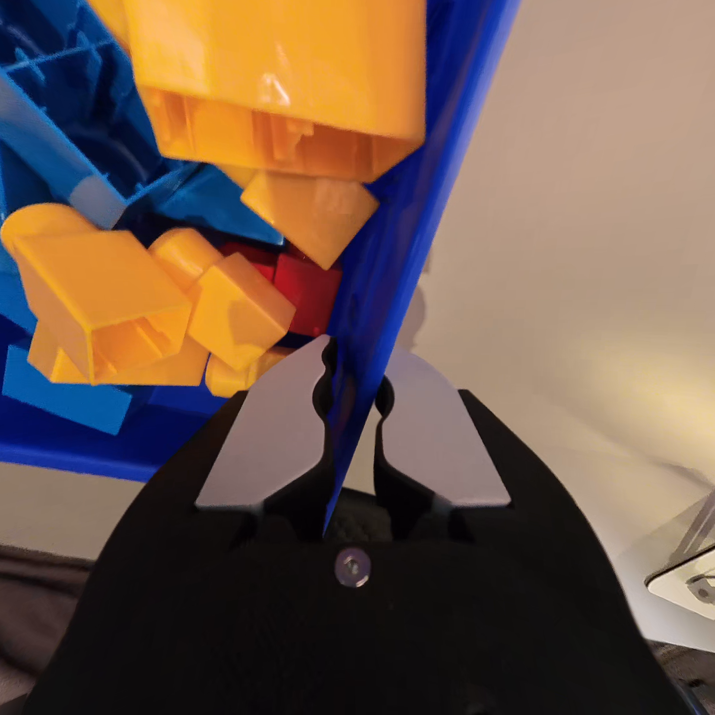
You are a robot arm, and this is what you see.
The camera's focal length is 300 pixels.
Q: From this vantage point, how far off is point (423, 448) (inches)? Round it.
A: roughly 3 inches
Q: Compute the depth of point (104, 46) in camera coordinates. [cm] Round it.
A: roughly 10 centimetres
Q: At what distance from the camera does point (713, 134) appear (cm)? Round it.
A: roughly 15 centimetres
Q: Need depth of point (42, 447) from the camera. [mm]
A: roughly 167 millimetres
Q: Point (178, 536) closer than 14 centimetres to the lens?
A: yes
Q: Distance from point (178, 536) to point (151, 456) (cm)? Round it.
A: roughly 16 centimetres
